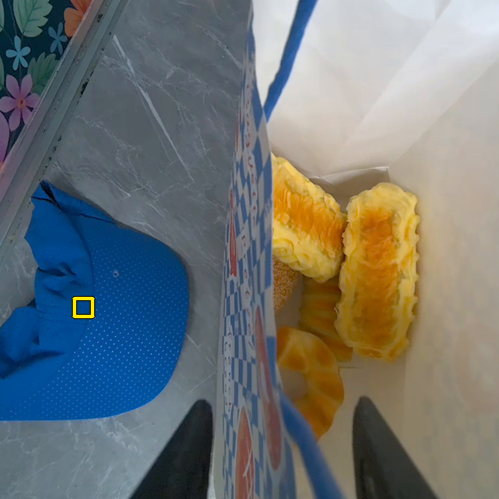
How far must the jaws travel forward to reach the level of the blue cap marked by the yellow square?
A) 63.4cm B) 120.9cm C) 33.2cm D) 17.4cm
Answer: D
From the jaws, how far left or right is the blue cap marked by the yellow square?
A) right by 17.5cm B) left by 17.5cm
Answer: B
